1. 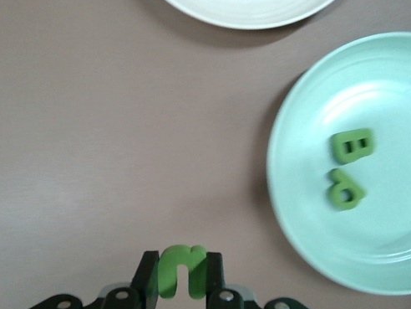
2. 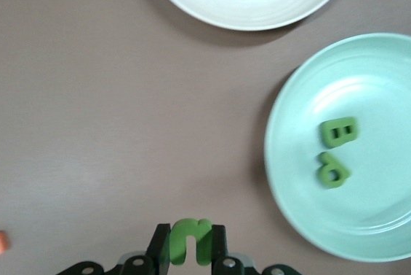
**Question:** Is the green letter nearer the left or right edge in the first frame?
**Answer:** Right

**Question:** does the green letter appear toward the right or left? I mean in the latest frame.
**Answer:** Right

